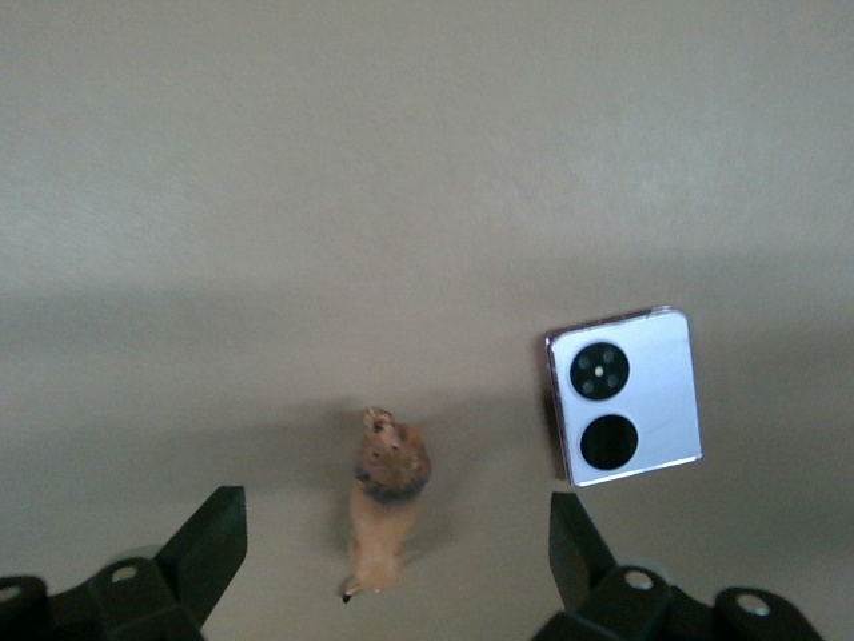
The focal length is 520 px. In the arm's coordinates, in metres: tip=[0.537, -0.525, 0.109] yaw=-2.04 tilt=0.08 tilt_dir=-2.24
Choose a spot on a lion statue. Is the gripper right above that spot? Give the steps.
Lion statue: pixel (384, 514)
Going straight down, the gripper lands at: (396, 467)
Error right in the picture ≈ -0.006 m
Error up in the picture ≈ -0.026 m
Picture right, in the arm's axes = (cos(yaw), sin(yaw)) = (cos(-2.04), sin(-2.04)) = (-0.452, -0.892)
Picture up, in the arm's axes = (-sin(yaw), cos(yaw)) = (0.892, -0.452)
Move = error right × picture right + error up × picture up = -0.006 × (-0.452, -0.892) + (-0.026) × (0.892, -0.452) = (-0.020, 0.017) m
Goal = tip + move = (0.537, -0.525) + (-0.020, 0.017) = (0.517, -0.508) m
Distance to move = √((-0.020)² + 0.017²) = 0.026 m
Lined up (within 0.02 m)? 0.026 ≥ 0.02, so no
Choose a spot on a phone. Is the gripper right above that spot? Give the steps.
Phone: pixel (626, 395)
Going straight down, the gripper lands at: (396, 467)
Error right in the picture ≈ 0.119 m
Error up in the picture ≈ 0.013 m
Picture right, in the arm's axes = (cos(yaw), sin(yaw)) = (cos(-2.04), sin(-2.04)) = (-0.452, -0.892)
Picture up, in the arm's axes = (-sin(yaw), cos(yaw)) = (0.892, -0.452)
Move = error right × picture right + error up × picture up = 0.119 × (-0.452, -0.892) + 0.013 × (0.892, -0.452) = (-0.042, -0.112) m
Goal = tip + move = (0.537, -0.525) + (-0.042, -0.112) = (0.495, -0.637) m
Distance to move = √((-0.042)² + (-0.112)²) = 0.120 m
Lined up (within 0.02 m)? 0.120 ≥ 0.02, so no
